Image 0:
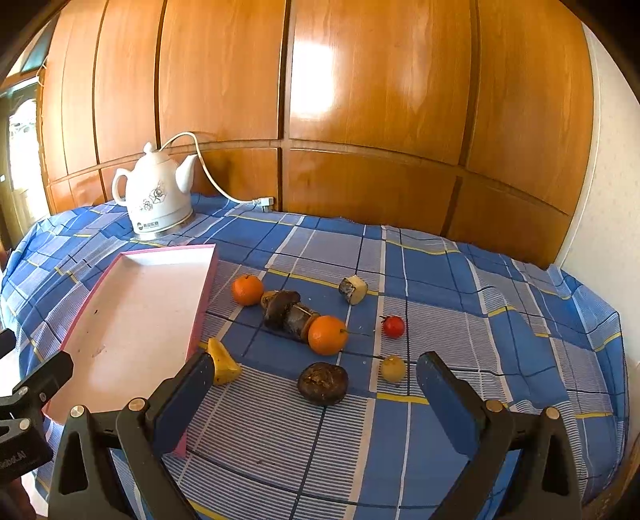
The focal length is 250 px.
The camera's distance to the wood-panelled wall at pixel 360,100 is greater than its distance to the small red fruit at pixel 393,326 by 11.7 cm.
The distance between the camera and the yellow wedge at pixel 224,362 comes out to 20.4 cm.
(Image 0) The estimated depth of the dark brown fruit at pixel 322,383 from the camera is 20.2 cm.
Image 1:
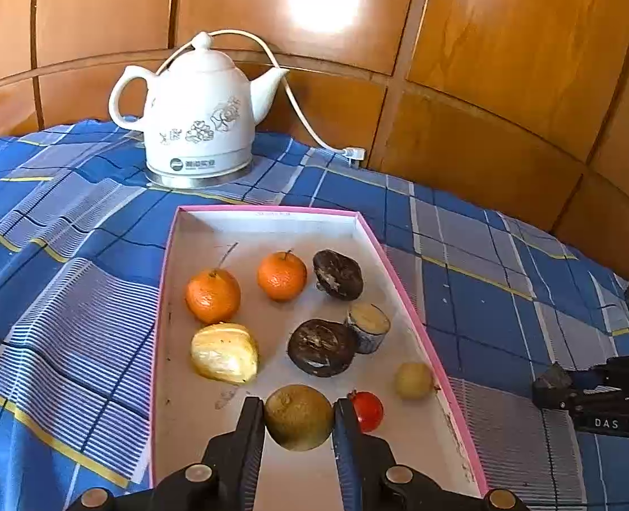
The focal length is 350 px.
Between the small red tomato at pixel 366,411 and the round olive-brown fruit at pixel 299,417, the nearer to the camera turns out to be the round olive-brown fruit.
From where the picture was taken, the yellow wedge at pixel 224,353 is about 20.5 cm away.
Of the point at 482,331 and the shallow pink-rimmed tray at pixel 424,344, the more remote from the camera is the point at 482,331.
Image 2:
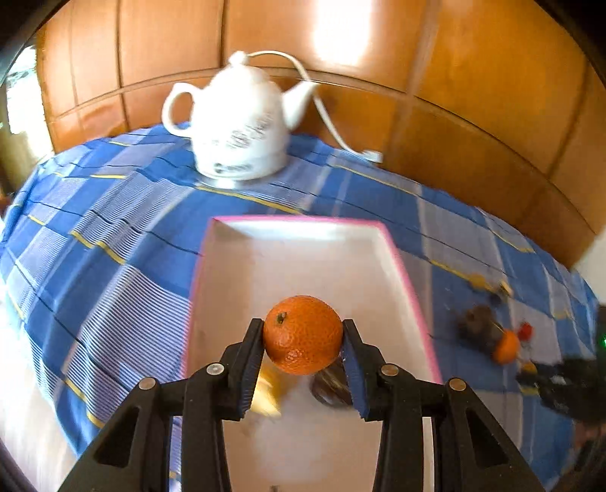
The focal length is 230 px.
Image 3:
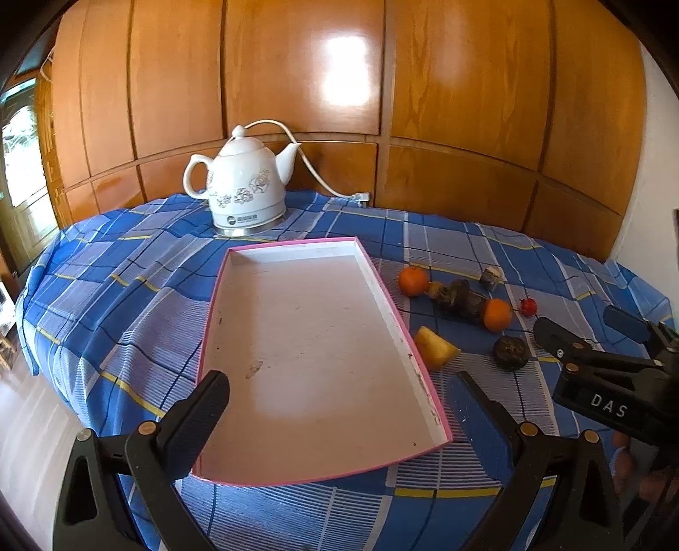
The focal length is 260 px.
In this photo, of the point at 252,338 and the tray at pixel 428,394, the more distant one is the point at 252,338.
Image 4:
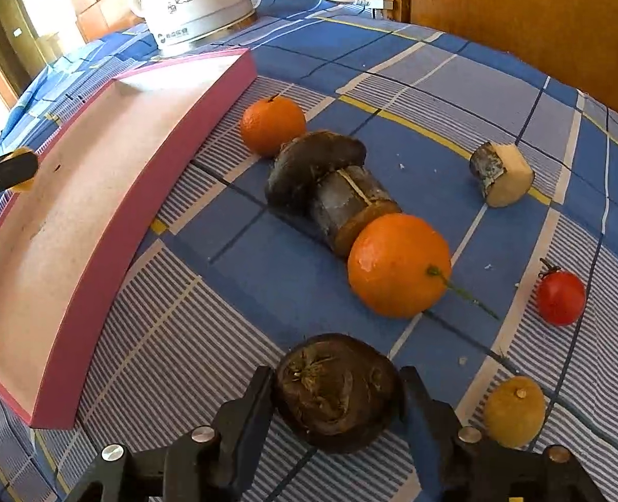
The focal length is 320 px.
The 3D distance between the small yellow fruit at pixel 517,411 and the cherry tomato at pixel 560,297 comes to 5.8 cm.
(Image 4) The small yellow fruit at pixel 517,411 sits 8.4 cm from the camera.
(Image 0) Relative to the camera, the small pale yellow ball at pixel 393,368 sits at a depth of 22.0 cm.
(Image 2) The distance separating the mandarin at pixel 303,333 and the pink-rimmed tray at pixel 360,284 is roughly 14.7 cm.
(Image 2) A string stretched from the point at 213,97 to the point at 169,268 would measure 22.6 cm.
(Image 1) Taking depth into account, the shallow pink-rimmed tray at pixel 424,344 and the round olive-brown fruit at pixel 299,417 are 16.4 cm apart.
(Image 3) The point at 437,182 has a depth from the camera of 52.0 cm.
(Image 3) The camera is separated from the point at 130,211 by 60.2 cm.
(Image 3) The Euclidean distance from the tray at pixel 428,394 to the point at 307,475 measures 11.5 cm.
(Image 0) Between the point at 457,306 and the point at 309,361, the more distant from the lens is the point at 457,306.
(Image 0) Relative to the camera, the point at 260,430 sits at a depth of 18.0 cm.
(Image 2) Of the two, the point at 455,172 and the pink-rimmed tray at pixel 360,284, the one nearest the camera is the pink-rimmed tray at pixel 360,284.
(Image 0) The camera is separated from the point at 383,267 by 39.1 cm.
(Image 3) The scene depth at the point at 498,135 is 40.9 cm.
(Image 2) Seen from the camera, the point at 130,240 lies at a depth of 23.5 cm.
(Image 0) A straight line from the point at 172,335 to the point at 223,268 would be 14.5 cm long.
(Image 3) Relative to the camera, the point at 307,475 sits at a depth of 16.0 cm.
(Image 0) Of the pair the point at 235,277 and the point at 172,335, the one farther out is the point at 235,277.
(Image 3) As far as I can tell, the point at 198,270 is 35.9 cm from the camera.
